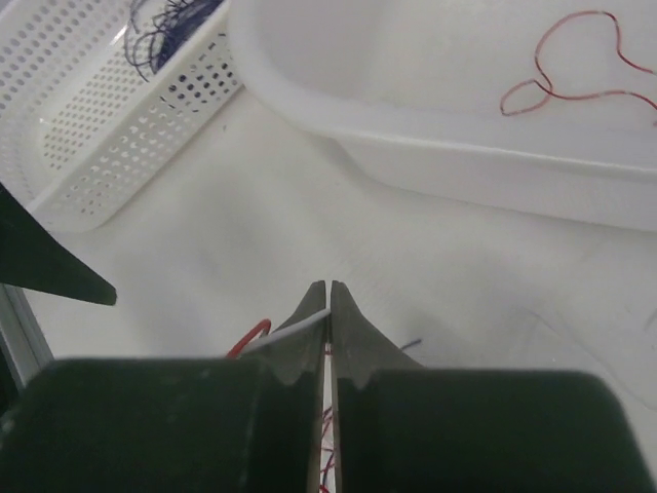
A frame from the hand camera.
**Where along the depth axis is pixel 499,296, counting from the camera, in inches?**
The depth is 10.5 inches.

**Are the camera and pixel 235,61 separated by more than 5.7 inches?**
yep

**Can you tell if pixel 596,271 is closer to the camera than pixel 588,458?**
nope

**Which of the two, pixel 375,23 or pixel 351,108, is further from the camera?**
Pixel 375,23 is the farther one.

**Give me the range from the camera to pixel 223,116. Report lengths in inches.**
Pixel 223,116 sits about 15.2 inches away.

